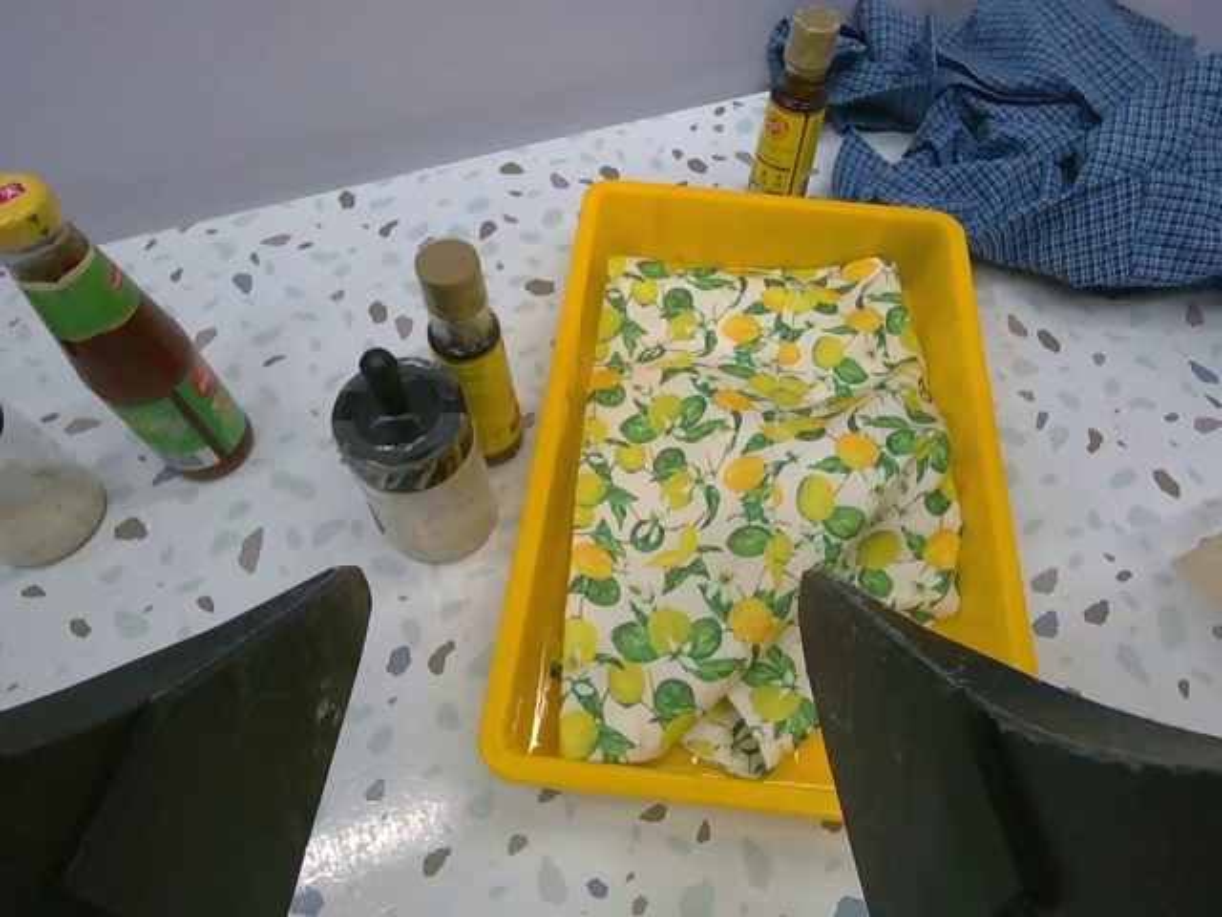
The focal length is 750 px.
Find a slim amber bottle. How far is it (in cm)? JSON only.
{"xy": [791, 128], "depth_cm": 47.7}
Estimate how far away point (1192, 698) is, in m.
0.392
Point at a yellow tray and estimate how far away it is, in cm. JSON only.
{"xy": [659, 220], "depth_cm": 49.8}
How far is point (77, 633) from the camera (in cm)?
39.6
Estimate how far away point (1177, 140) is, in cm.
48.1
